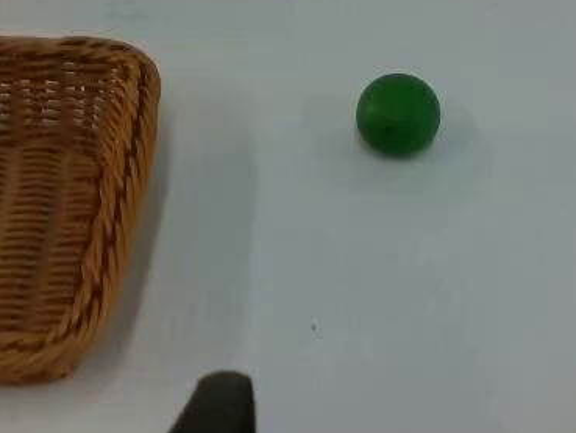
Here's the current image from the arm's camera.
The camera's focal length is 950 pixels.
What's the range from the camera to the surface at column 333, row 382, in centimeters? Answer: 43
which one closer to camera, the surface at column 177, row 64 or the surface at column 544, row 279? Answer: surface at column 544, row 279
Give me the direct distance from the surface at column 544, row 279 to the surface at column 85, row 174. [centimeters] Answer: 24
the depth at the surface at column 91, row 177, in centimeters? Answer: 49
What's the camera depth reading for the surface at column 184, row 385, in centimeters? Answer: 43
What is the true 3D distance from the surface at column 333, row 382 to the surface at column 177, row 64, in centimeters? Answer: 23
